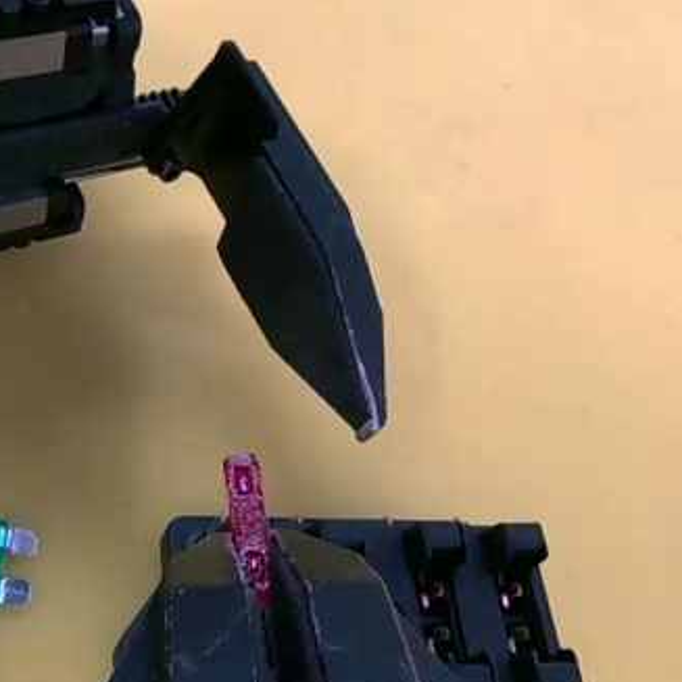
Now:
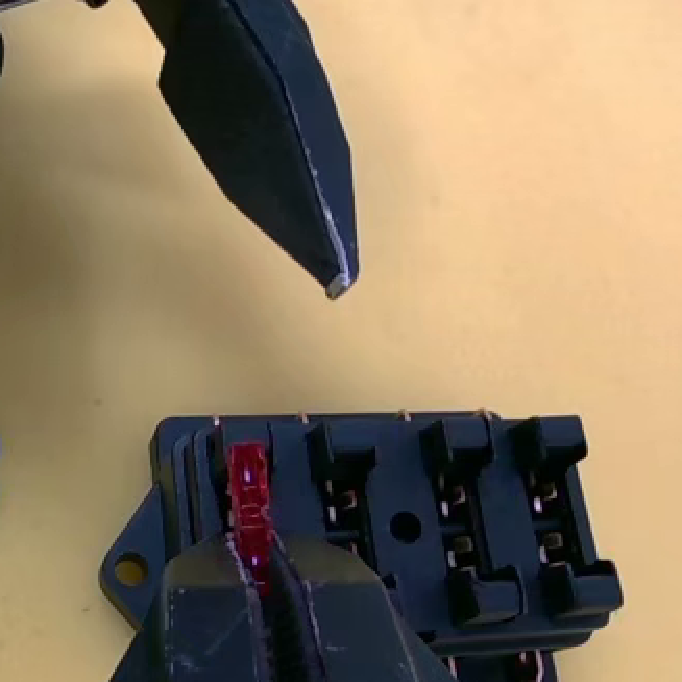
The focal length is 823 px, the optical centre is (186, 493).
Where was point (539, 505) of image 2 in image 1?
[507, 601]
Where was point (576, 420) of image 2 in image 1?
[537, 526]
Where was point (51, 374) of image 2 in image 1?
[86, 481]
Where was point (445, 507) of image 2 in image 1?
[425, 600]
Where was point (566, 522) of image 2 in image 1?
[531, 617]
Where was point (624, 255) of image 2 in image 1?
[599, 385]
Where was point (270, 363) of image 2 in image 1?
[278, 476]
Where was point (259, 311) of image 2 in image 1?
[270, 430]
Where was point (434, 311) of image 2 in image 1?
[426, 432]
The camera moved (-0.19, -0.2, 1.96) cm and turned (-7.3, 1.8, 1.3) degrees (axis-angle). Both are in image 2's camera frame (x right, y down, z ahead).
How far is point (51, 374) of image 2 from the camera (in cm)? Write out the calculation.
In image 1: (86, 481)
Lens distortion: small
Without the rotation = (86, 481) rotated by (7.3, -1.8, -1.3) degrees = (57, 378)
Disparity in x = 57 - 51 = 6 px, too small to triangulate
Depth by eye ~ 14.5 cm
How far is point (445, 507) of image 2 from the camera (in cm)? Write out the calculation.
In image 1: (425, 600)
Lens distortion: small
Without the rotation = (425, 600) rotated by (7.3, -1.8, -1.3) degrees = (397, 489)
Disparity in x = 397 - 445 = -48 px
Pixels from centre = 397 - 186 = 211 px
Depth = (focal length * move right - pixels from centre * move ahead) / disparity = (823 * (-0.19) - 211 * 1.96) / (-48) = (-156.37 - 413.56) / (-48) = -569.93 / (-48) = 11.9 cm
